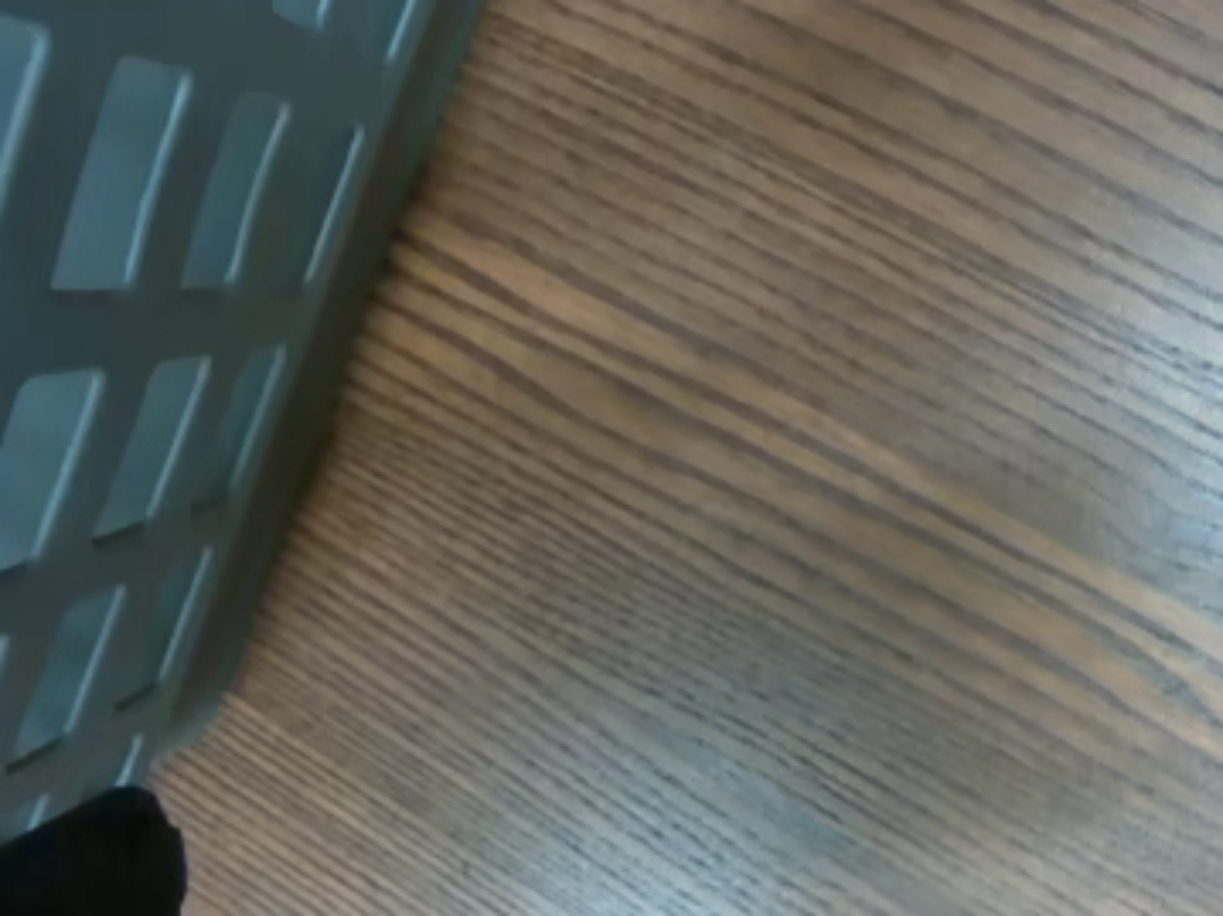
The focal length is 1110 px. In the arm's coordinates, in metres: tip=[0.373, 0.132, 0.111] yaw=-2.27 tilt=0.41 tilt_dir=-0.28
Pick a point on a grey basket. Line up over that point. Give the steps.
Grey basket: at (63, 66)
Spot straight below the gripper: (871, 590)
Offset right in the image ≈ -0.070 m
Offset up in the image ≈ 0.071 m
Image right, in the arm's axes = (cos(yaw), sin(yaw)) = (cos(-2.27), sin(-2.27)) = (-0.644, -0.765)
Image up, in the arm's axes = (-sin(yaw), cos(yaw)) = (0.765, -0.644)
Move = offset right * image right + offset up * image up = -0.070 * (-0.644, -0.765) + 0.071 * (0.765, -0.644) = (0.099, 0.008) m
Target = tip + move = (0.373, 0.132) + (0.099, 0.008) = (0.472, 0.140) m
Length of the move = sqrt(0.099^2 + 0.008^2) = 0.099 m
Lined up before the move (within 0.02 m)? 0.099 >= 0.02, so no
